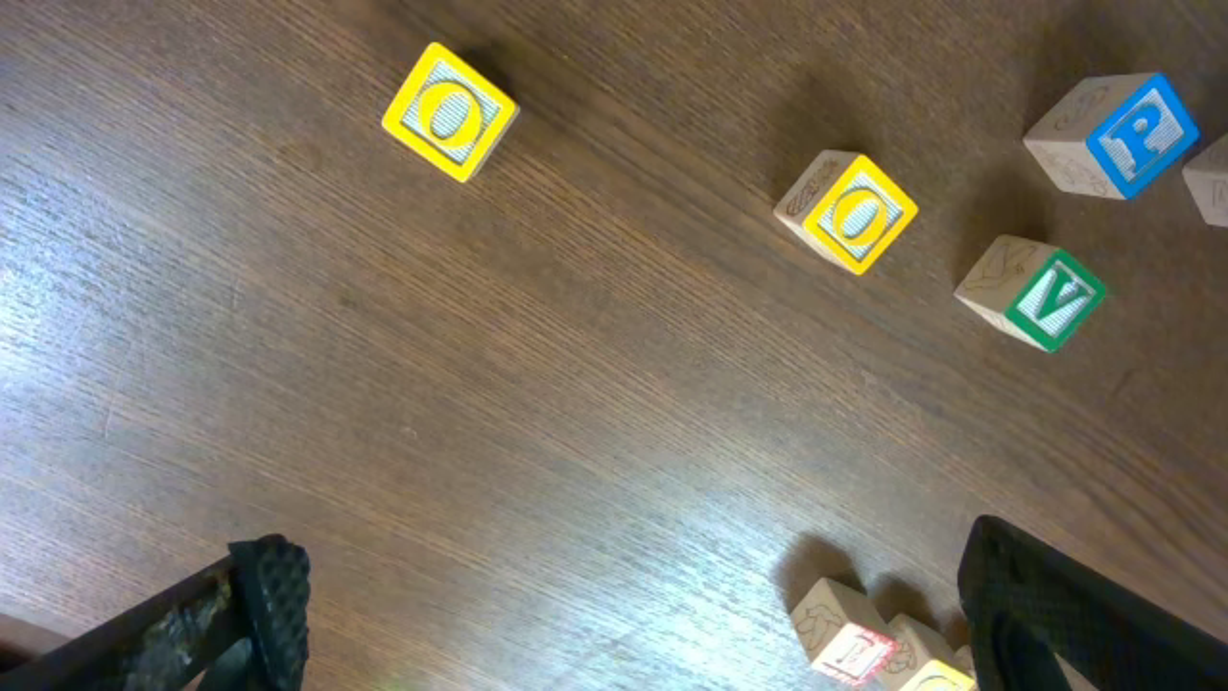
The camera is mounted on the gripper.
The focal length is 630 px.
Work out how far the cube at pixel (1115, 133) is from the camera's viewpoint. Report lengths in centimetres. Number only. 20.8
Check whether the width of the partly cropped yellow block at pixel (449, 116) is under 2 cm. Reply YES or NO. NO
